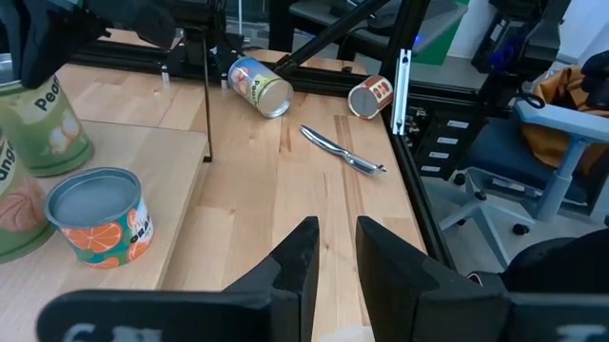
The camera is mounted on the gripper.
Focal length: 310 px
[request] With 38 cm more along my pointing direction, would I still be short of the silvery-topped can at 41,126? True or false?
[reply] false
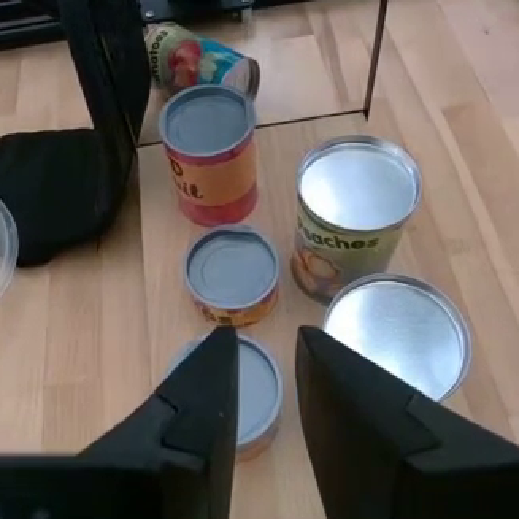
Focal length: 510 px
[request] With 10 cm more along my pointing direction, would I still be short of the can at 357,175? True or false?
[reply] true
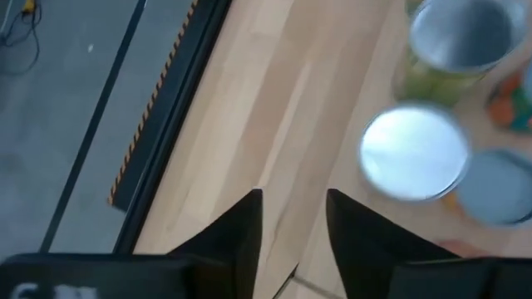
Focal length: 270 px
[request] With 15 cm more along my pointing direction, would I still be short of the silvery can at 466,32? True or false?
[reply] false
